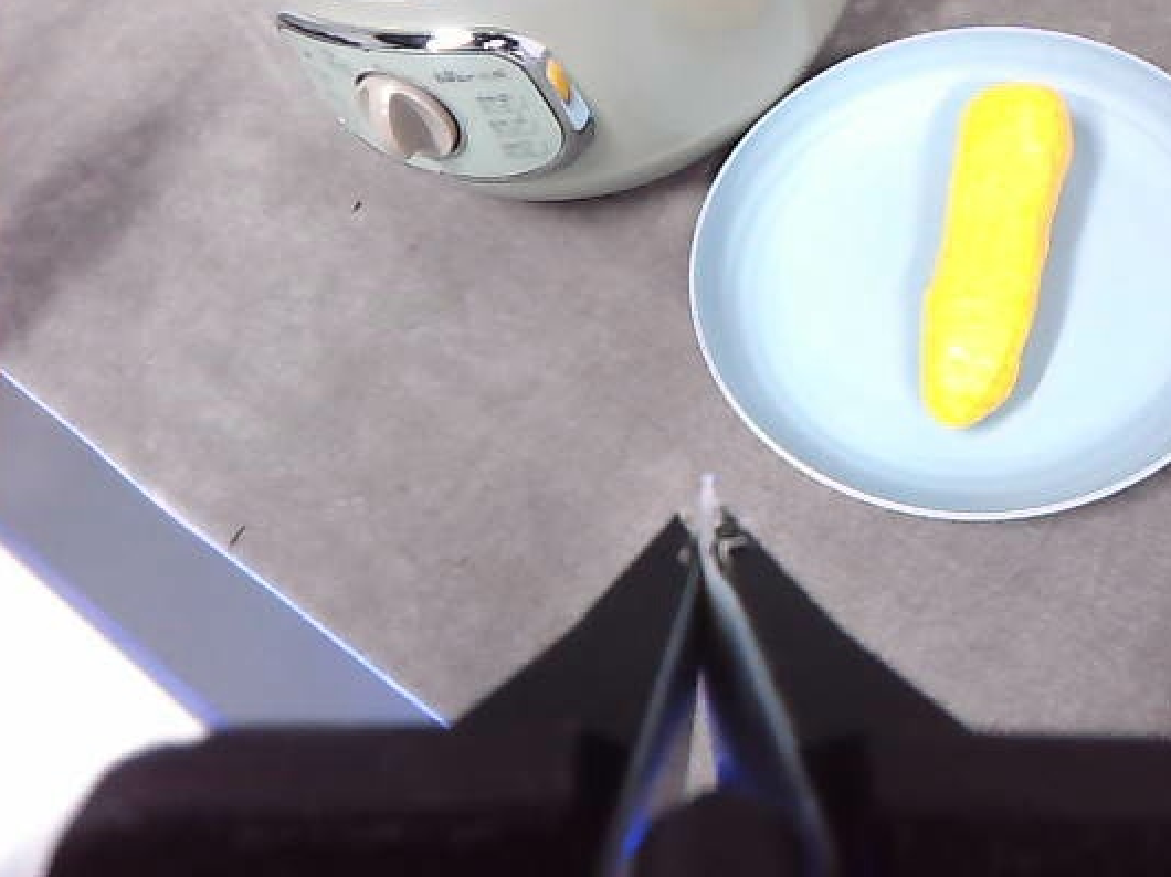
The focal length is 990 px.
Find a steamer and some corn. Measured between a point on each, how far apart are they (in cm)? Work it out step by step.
Steamer: at (644, 16), depth: about 33.8 cm
Corn: at (993, 248), depth: about 33.6 cm
Gap across the image: about 14.2 cm
Depth gap = 33.8 - 33.6 = 0.2 cm
Distance = sqrt(gap across the image^2 + depth gap^2) = sqrt(14.2^2 + 0.2^2) = 14.2 cm
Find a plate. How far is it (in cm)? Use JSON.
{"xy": [798, 292], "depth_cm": 38.3}
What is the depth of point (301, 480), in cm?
40.3
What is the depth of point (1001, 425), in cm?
34.3
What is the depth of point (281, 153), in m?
0.491
